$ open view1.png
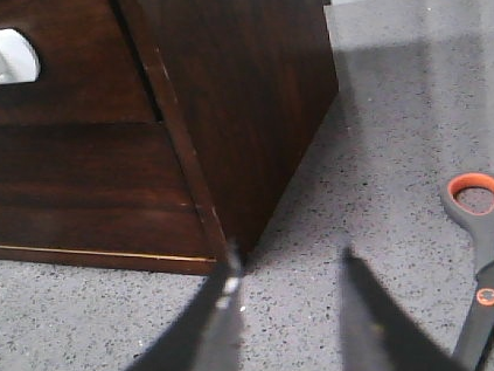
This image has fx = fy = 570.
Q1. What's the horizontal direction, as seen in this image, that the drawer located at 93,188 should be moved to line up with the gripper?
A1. right

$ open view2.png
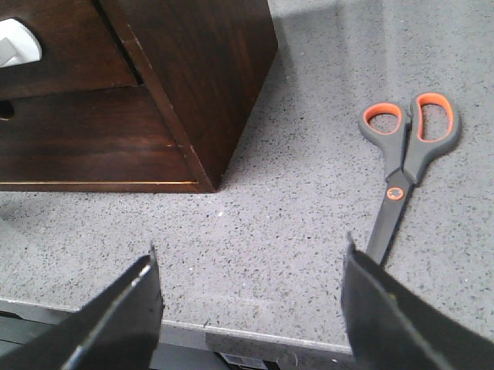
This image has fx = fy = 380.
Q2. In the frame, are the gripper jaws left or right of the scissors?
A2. left

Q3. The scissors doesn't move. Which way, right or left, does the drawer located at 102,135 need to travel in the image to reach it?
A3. right

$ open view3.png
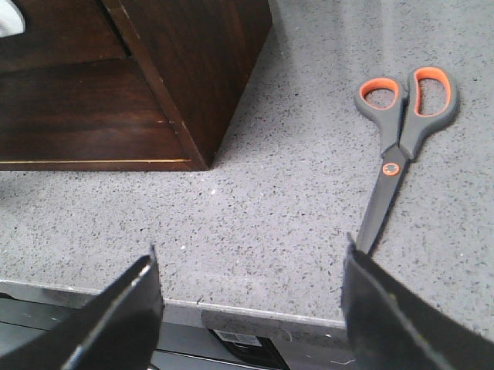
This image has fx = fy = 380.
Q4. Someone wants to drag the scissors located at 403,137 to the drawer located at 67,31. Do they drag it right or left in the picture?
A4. left

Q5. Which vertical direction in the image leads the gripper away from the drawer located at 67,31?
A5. down

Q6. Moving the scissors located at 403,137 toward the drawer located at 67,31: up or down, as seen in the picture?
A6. up

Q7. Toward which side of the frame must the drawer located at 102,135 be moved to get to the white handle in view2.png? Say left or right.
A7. left

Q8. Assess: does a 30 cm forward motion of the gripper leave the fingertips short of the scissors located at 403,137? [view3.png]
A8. no

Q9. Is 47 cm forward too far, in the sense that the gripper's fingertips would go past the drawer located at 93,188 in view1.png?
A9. yes

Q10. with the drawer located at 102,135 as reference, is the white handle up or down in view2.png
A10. up

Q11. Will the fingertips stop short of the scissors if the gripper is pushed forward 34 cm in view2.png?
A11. no

